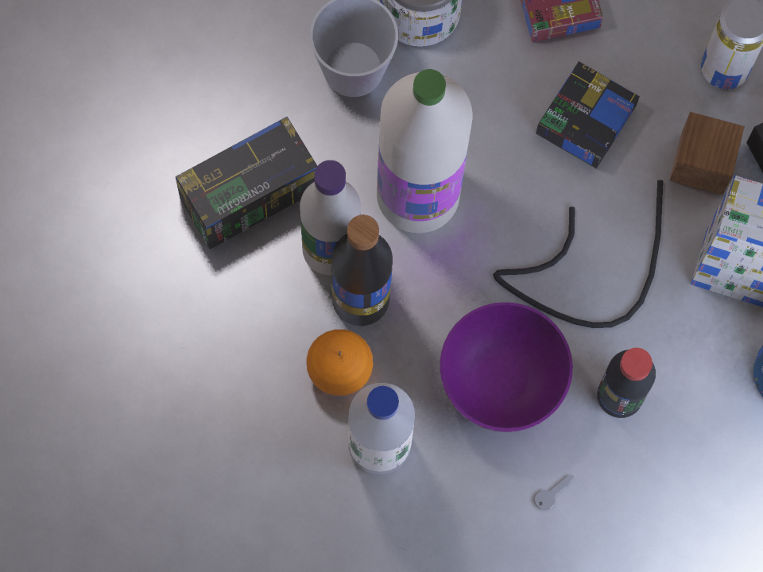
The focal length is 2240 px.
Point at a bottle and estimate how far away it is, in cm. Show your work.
Position in the image: (381, 427)
Edge pixels: (348, 428), (412, 428)
Apparent size = 412 - 348 = 64 px
Real size ≈ 6.2 cm
Depth = focal length × real size / apparent size = 2240 × 6.2 / 64 = 217.0 cm
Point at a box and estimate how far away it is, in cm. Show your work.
Position in the image: (246, 182)
Edge pixels: (189, 214), (307, 150)
Apparent size = √((307 - 189)² + (214 - 150)²) = 134 px
Real size ≈ 13.8 cm
Depth = focal length × real size / apparent size = 2240 × 13.8 / 134 = 230.7 cm
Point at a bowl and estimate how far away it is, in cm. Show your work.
Position in the image: (505, 367)
Edge pixels: (459, 320), (552, 413)
Apparent size = √((552 - 459)² + (413 - 320)²) = 132 px
Real size ≈ 13.2 cm
Depth = focal length × real size / apparent size = 2240 × 13.2 / 132 = 224.0 cm
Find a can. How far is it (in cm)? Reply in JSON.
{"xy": [733, 44], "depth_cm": 228.2}
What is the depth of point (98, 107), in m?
2.381
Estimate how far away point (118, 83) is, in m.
2.389
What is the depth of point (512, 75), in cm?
240.0
